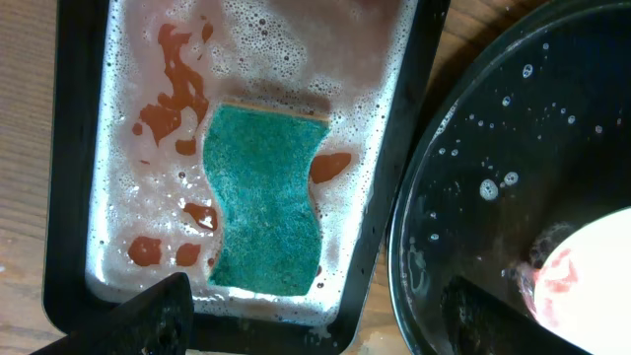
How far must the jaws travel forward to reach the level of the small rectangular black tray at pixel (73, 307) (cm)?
7.5 cm
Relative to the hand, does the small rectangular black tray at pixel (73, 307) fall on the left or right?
left
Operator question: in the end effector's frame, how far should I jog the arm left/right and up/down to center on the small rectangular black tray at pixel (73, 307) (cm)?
15.6 cm left; 9.2 cm down
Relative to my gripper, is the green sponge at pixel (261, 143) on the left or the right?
left
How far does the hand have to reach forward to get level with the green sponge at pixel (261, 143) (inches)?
4.2 in
